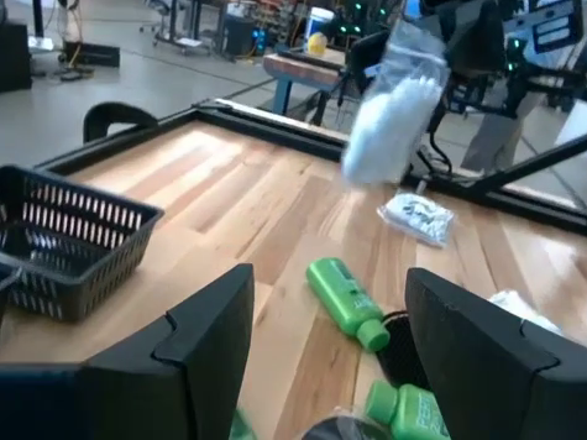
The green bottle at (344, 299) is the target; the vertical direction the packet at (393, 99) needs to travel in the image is down.
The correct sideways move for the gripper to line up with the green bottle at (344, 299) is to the right.
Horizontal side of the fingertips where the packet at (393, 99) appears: right
